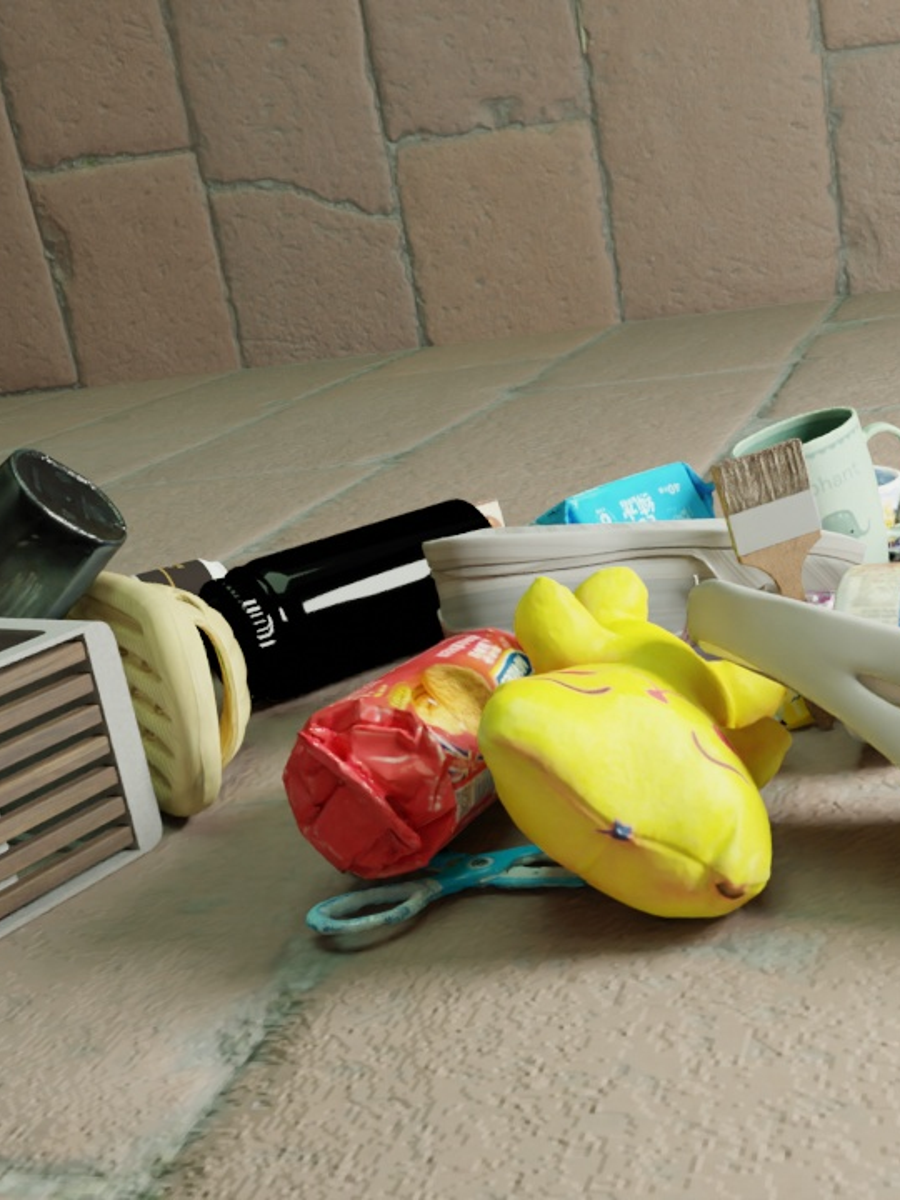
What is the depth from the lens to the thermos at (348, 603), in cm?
94.9
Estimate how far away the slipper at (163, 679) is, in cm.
83.7
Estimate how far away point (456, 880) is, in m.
0.647
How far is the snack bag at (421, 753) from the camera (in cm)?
68.2
